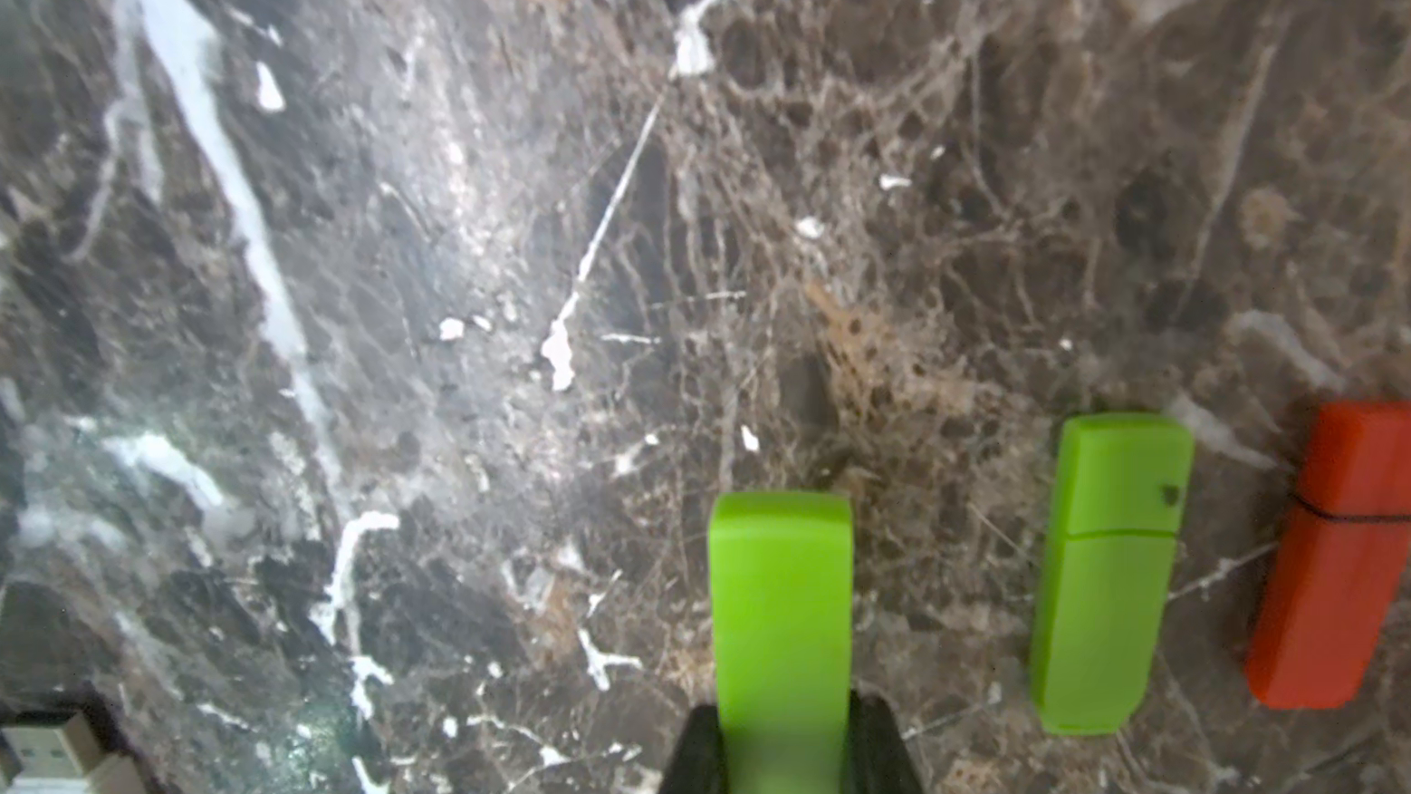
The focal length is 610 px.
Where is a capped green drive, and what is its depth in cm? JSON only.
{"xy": [1107, 572], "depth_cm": 10.2}
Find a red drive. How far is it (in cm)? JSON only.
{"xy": [1348, 552], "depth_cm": 10.2}
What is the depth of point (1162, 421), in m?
0.097
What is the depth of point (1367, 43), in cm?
8.5
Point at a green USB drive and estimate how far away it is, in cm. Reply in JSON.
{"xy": [784, 601], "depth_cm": 7.6}
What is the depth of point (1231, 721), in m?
0.124
